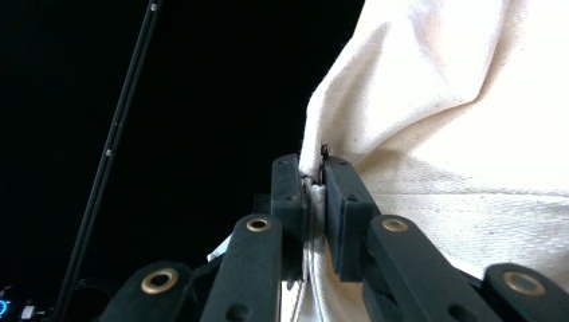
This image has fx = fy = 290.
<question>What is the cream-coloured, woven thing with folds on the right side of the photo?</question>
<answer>It is a piece of thick fabric, possibly canvas.</answer>
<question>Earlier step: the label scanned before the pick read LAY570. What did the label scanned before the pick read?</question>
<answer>LAY570</answer>
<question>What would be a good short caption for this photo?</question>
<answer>Black gripper pinching cream fabric</answer>
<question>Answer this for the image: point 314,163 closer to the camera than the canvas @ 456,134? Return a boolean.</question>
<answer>True</answer>
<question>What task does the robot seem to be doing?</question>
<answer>It seems to be gripping and handling a piece of fabric by its edge.</answer>
